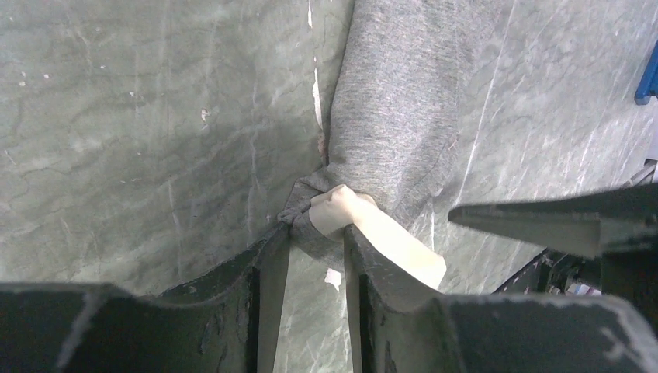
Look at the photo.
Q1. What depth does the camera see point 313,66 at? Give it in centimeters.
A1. 13.8 centimeters.

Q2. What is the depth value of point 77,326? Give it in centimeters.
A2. 3.2 centimeters.

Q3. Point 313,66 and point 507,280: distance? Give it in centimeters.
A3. 29.9 centimeters.

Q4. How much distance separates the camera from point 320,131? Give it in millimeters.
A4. 149 millimeters.

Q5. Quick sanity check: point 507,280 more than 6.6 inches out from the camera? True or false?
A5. True.

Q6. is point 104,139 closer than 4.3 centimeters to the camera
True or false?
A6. False.

